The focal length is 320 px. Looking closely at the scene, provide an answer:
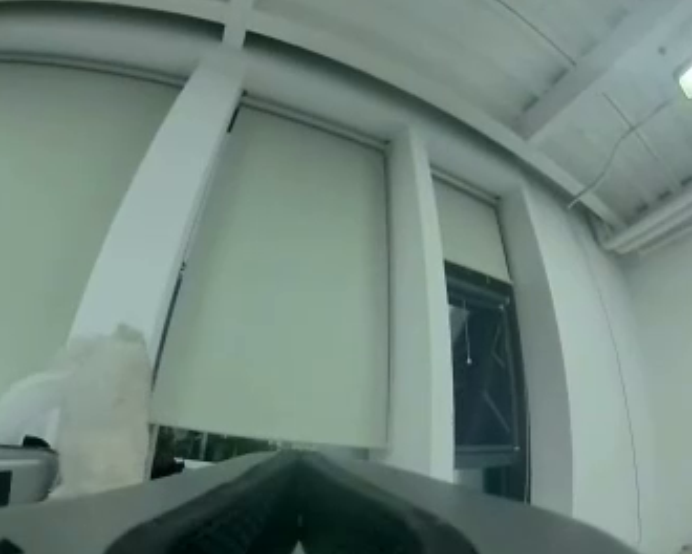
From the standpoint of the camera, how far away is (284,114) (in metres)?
1.45

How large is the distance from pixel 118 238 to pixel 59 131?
743 mm

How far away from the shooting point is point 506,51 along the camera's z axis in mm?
1437

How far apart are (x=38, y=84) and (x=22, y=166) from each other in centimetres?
54.5

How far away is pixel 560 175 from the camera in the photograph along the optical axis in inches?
74.51

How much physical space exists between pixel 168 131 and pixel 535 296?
6.004 feet

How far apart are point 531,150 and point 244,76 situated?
1.65 meters

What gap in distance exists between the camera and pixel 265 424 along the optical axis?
0.84 meters

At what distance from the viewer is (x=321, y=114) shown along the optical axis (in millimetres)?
1513

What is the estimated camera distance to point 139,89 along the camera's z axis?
117.7 centimetres

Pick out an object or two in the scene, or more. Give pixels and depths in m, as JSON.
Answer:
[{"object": "brush", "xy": [89, 385], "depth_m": 0.133}]

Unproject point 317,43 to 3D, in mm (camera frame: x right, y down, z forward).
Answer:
(-105, -1082, 1285)

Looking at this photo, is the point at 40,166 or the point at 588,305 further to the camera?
the point at 588,305

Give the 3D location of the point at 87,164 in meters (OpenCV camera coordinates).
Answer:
(-0.955, -0.438, 0.930)

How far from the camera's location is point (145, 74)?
1.19 metres

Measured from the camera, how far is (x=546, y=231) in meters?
1.77

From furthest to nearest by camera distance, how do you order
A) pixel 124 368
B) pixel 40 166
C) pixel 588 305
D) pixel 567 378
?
pixel 588 305, pixel 567 378, pixel 40 166, pixel 124 368

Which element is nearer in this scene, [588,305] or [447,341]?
[447,341]
